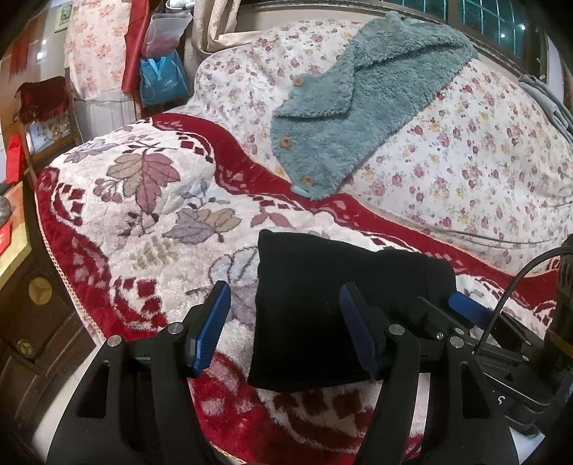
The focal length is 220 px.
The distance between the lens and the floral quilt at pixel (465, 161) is 38.5 cm.
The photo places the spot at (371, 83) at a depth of 41.9 cm.
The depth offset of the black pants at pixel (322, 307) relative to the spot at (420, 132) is -24.7 cm.
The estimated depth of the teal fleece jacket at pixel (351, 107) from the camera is 45.1 cm.
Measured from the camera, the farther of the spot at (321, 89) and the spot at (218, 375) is the spot at (321, 89).
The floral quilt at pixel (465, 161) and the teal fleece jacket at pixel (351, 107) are 32.1 cm apart.
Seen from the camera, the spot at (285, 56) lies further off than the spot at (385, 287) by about 29.4 cm.
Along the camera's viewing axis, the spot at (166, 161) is 38.6 cm out.
